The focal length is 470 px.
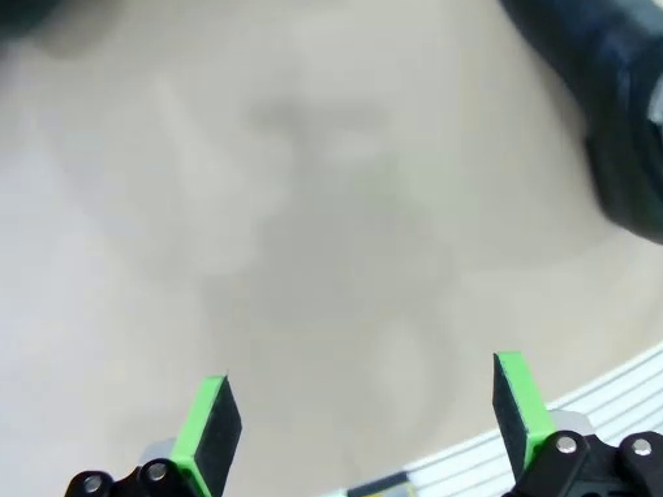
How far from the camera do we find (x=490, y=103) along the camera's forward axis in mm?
275

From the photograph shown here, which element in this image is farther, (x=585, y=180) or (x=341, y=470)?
(x=341, y=470)

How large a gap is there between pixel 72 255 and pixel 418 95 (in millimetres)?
245

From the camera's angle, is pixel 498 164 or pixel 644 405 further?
pixel 644 405

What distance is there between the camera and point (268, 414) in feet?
1.017

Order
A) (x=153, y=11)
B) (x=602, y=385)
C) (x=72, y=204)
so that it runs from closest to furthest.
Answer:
(x=153, y=11), (x=72, y=204), (x=602, y=385)

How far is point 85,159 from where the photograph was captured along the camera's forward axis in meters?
0.271

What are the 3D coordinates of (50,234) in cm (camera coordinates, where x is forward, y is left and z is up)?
(27.9, 18.9, 0.9)

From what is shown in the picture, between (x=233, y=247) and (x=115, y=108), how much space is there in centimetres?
11.7

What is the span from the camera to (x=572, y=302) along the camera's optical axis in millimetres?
304

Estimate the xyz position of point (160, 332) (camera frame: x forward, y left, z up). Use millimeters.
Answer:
(295, 113, -55)

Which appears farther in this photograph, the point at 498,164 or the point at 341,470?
the point at 341,470

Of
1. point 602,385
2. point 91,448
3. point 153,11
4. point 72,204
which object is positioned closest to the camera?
point 153,11

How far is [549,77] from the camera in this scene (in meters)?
0.272

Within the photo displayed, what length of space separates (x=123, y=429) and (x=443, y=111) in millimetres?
313

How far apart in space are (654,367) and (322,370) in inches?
17.46

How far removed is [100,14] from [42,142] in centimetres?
9.1

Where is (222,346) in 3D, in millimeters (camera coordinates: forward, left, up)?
(298, 72, -64)

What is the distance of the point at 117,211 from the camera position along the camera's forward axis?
0.278 metres

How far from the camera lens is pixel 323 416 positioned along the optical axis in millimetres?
312

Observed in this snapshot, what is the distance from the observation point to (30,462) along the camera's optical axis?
0.313m

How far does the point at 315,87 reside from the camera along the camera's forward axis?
269mm

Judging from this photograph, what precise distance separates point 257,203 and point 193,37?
0.111 meters
